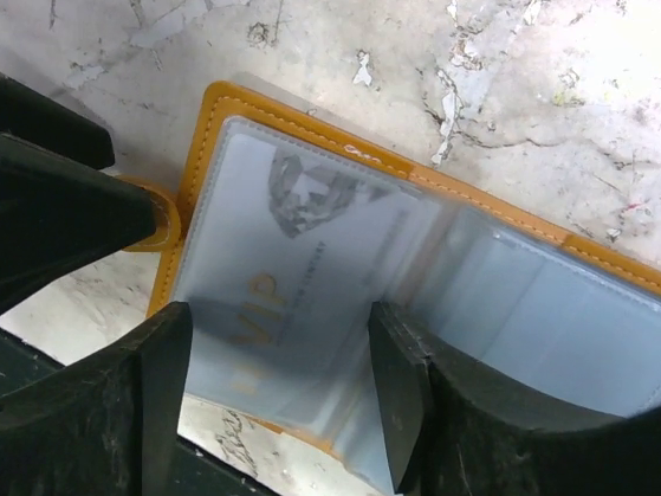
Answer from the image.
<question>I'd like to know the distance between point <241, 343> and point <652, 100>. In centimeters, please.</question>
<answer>They're about 12.2 centimeters apart.</answer>
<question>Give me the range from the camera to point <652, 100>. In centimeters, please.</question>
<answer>Depth: 12.0 centimeters.</answer>
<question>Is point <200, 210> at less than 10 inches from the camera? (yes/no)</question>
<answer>yes</answer>
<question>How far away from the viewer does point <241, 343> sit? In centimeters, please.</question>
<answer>The camera is 15.2 centimeters from point <241, 343>.</answer>
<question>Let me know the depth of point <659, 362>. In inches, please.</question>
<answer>About 5.1 inches.</answer>
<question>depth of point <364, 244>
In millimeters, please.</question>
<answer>Roughly 139 millimeters from the viewpoint.</answer>
